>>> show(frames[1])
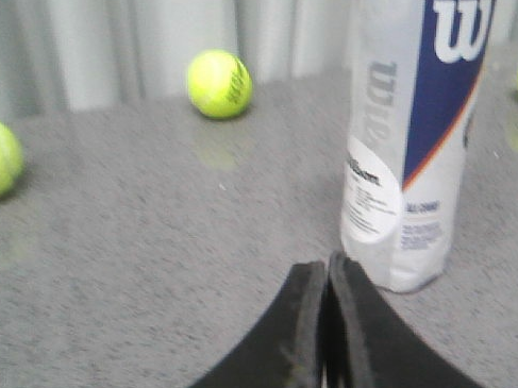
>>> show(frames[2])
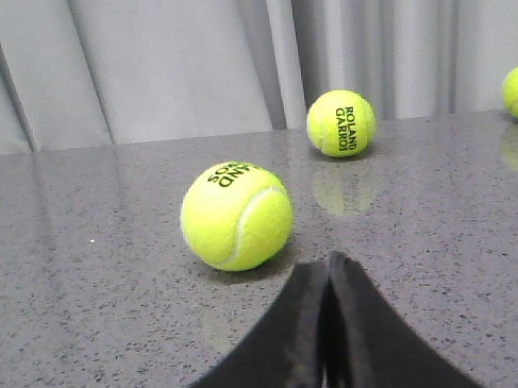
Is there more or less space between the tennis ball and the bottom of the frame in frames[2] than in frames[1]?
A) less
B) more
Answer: A) less
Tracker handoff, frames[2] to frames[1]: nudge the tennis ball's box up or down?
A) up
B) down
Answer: A) up
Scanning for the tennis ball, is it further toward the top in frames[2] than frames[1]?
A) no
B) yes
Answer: A) no
